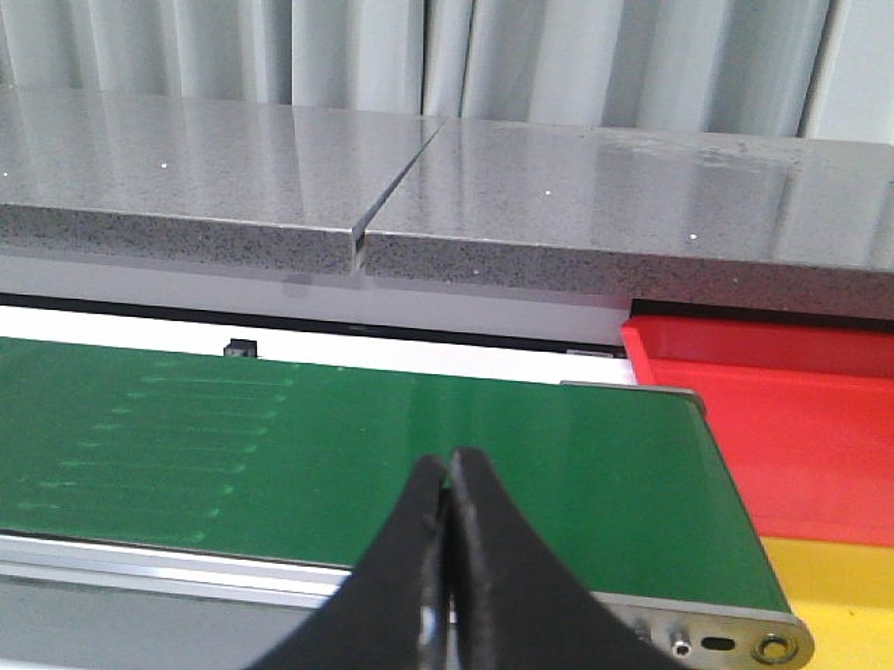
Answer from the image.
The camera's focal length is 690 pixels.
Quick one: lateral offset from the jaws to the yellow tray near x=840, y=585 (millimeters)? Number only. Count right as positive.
190
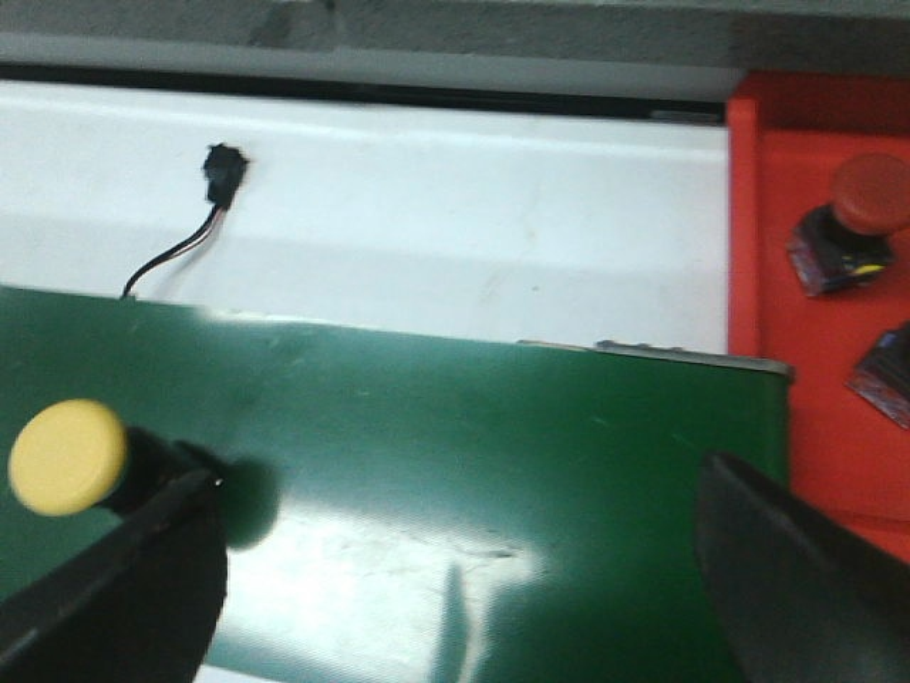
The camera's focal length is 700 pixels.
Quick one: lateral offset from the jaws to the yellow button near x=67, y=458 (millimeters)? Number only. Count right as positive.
-118
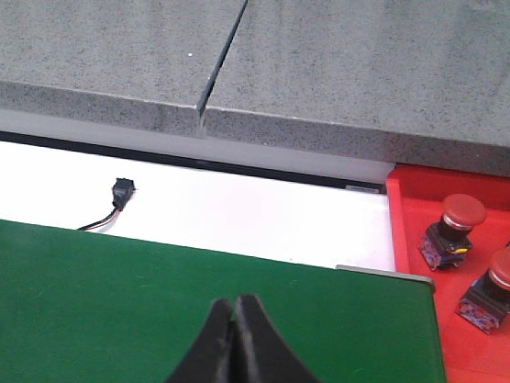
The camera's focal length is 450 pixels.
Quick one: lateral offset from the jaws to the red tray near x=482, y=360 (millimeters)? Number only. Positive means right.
211
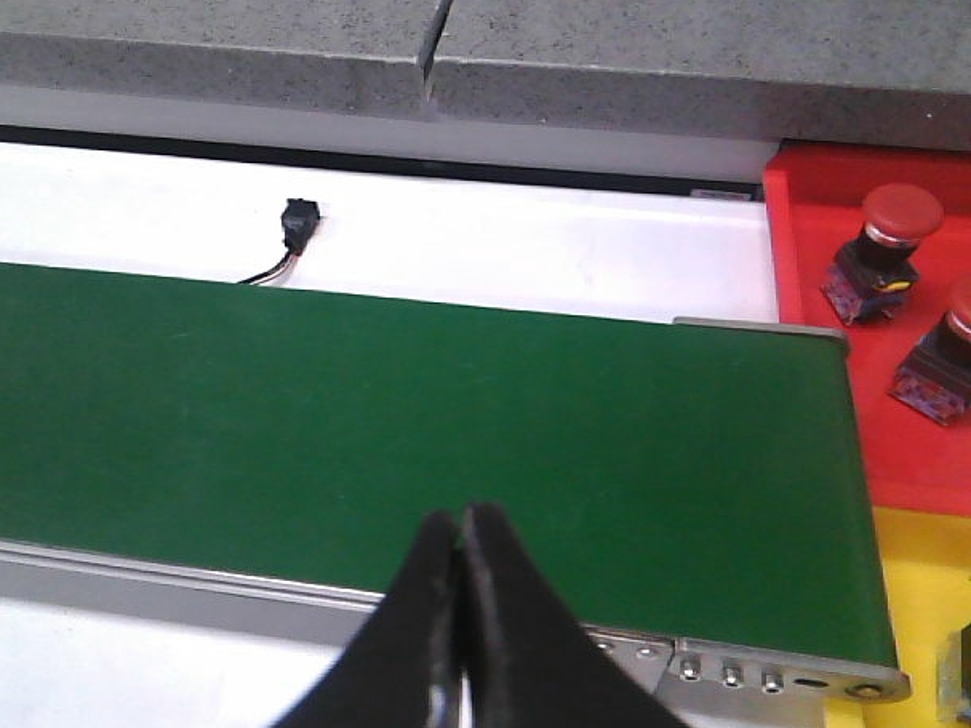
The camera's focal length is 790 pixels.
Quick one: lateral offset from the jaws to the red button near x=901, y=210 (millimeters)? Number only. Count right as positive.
218
